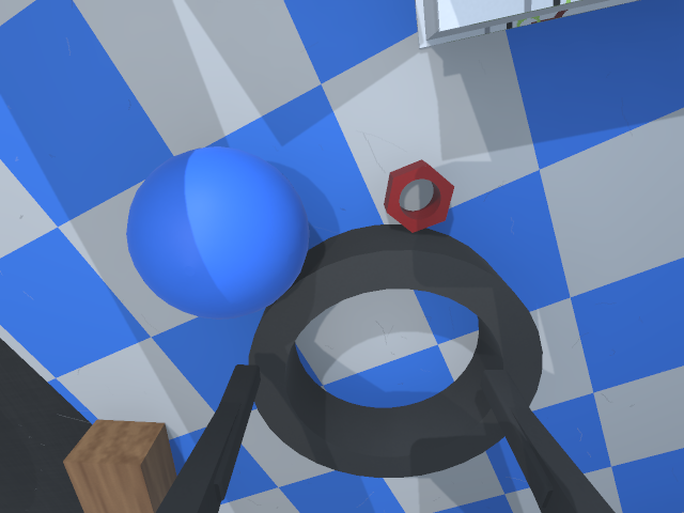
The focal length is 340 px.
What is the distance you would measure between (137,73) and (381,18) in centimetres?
7.4

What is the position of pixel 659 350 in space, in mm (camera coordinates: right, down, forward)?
(132, 39, 140)

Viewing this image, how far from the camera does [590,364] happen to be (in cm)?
14.4

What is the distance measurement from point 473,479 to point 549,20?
0.199 metres

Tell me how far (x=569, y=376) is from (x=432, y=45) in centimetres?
14.3

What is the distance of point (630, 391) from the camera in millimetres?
150

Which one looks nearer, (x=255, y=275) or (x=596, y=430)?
(x=255, y=275)

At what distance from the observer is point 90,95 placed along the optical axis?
0.106 m

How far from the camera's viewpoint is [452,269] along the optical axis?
0.101 metres

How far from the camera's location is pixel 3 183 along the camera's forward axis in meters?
0.117

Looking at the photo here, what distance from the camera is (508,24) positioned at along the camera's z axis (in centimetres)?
9.5

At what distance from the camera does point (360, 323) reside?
0.138 m

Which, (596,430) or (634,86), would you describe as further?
(596,430)

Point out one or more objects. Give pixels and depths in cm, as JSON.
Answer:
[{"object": "nut", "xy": [425, 213], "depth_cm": 11.3}, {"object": "ball", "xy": [217, 232], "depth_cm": 7.4}, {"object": "block", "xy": [122, 467], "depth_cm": 14.4}]

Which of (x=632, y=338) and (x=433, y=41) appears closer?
(x=433, y=41)

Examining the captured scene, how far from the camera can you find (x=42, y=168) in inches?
4.52

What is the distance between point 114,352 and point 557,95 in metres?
0.192

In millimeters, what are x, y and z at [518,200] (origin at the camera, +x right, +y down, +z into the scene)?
(61, -19, 116)
